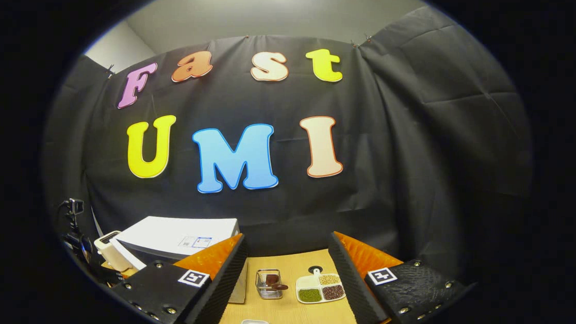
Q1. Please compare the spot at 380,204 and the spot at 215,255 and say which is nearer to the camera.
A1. The spot at 215,255

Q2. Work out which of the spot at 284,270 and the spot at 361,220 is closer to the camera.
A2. The spot at 284,270

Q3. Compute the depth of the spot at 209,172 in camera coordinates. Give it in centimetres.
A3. 62.8 cm

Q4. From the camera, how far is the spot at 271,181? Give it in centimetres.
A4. 67.6 cm

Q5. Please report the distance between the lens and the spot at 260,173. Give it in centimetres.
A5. 67.0 cm

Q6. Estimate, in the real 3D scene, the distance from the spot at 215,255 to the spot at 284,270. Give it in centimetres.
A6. 55.3 cm

